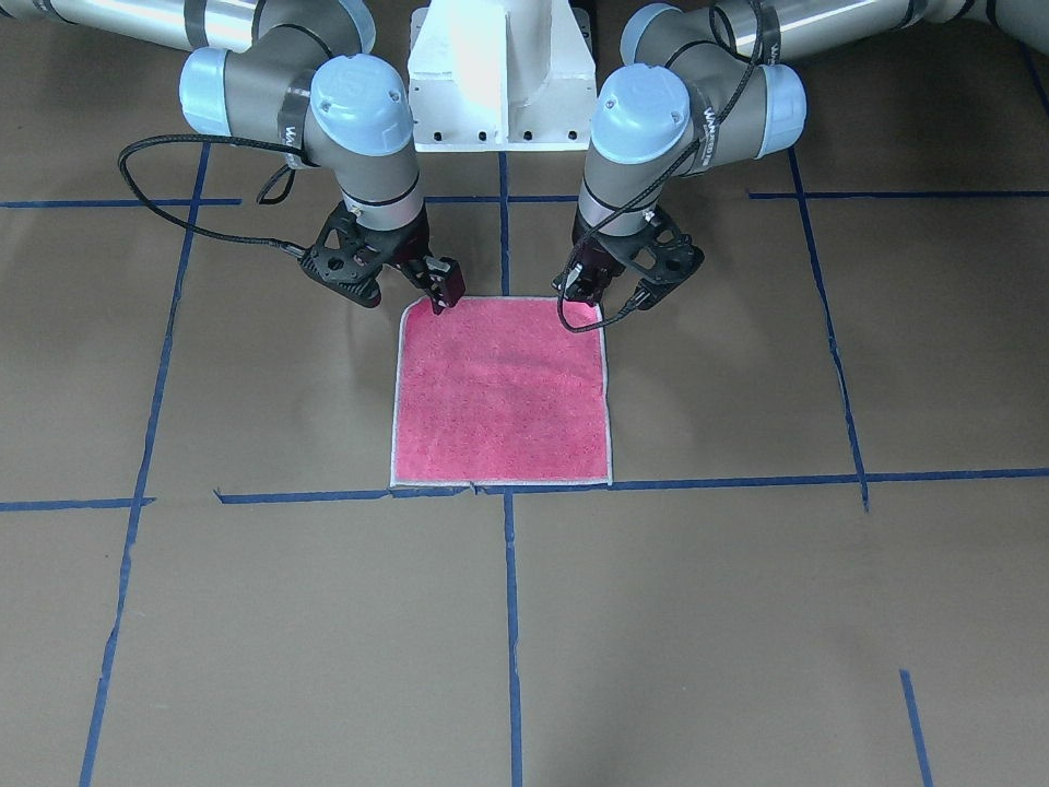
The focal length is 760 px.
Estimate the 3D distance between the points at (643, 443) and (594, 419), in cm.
6.2
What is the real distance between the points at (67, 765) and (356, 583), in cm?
30.0
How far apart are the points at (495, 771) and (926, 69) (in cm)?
111.5
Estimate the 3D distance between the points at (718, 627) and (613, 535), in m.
0.143
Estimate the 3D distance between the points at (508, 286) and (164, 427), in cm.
42.5
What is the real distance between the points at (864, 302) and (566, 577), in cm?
51.4
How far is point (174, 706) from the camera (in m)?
0.729
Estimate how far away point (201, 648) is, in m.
0.754
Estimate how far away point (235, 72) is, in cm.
61.9
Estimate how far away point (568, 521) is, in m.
0.819
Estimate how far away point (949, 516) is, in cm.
84.3
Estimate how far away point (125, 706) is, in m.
0.727
